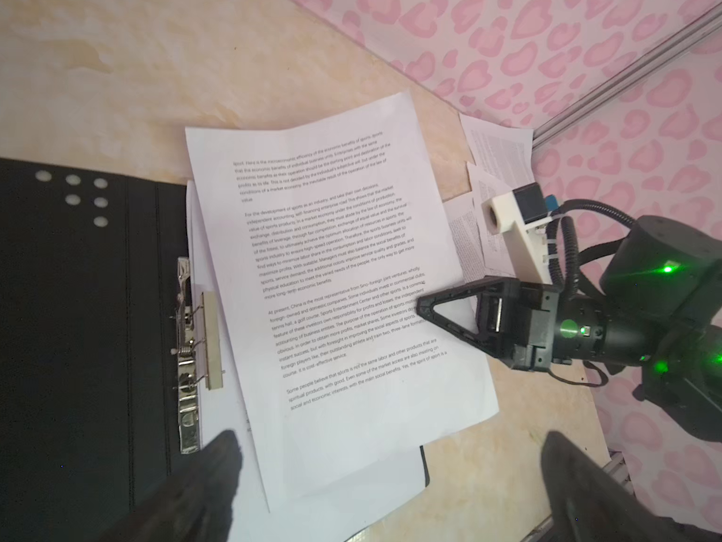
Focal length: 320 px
Query: Can you measure the sheet at (316, 522) to the page at (329, 230)?
[A] 11.5 cm
[B] 16.4 cm
[C] 23.5 cm
[D] 33.5 cm
Result: C
Query: Measure longest side of the page at (329, 230).
[A] 61.5 cm
[B] 30.5 cm
[C] 43.3 cm
Result: B
Query: Does the page at (329, 230) measure wider than 9 cm across?
[A] No
[B] Yes
Result: B
